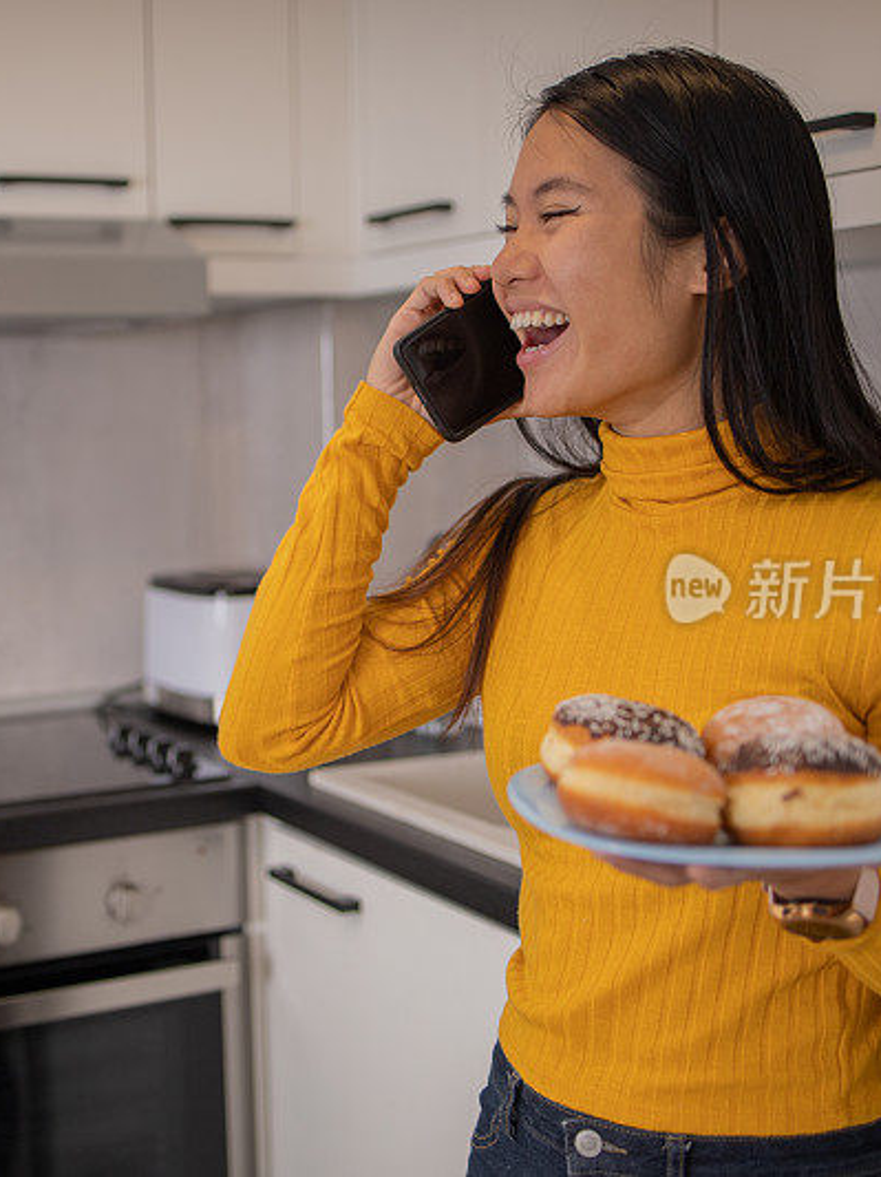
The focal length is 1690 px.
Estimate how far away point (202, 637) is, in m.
2.250
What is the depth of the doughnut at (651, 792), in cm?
75.4
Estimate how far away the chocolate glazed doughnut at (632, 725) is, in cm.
80.8
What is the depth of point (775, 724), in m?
0.796
